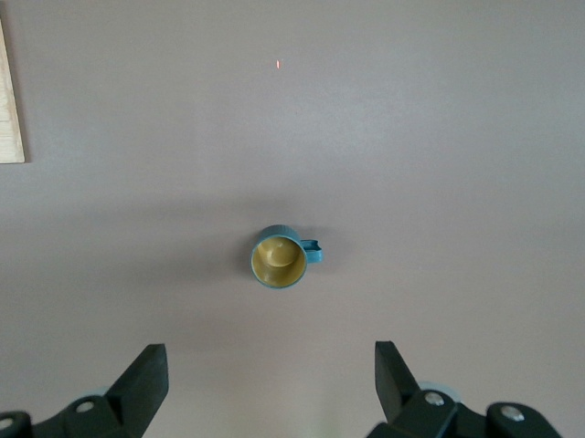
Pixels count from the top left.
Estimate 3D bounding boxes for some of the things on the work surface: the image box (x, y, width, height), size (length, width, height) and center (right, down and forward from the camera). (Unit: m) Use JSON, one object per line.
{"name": "blue mug", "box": [250, 224, 73, 65], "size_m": [0.096, 0.088, 0.097], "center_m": [-0.019, 0.058, 0.557]}

